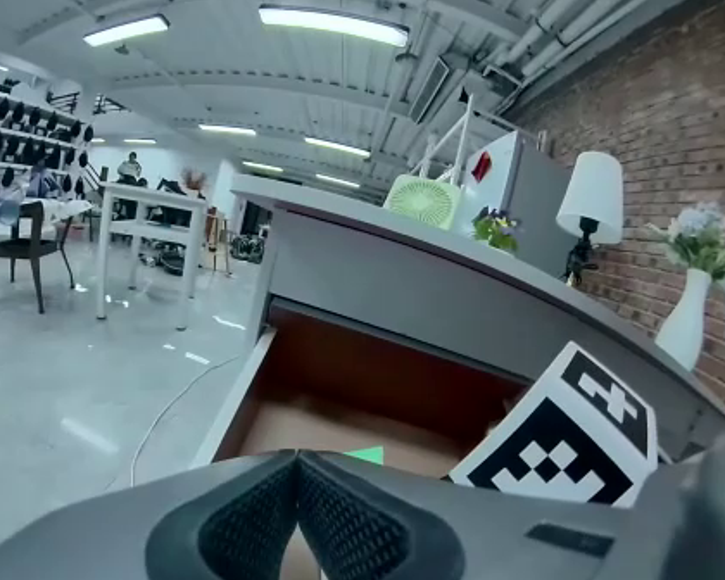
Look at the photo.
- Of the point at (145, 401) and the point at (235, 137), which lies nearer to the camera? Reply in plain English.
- Going with the point at (145, 401).
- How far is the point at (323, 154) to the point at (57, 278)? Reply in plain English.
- Just about 4047 mm.
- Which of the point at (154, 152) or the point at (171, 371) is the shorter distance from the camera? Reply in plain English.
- The point at (171, 371) sits closer.
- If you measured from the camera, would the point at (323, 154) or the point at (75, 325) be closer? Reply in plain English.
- The point at (75, 325) is closer.
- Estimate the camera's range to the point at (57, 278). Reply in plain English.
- That's 1197 mm.
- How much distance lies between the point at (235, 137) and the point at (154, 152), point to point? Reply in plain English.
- About 1585 mm.
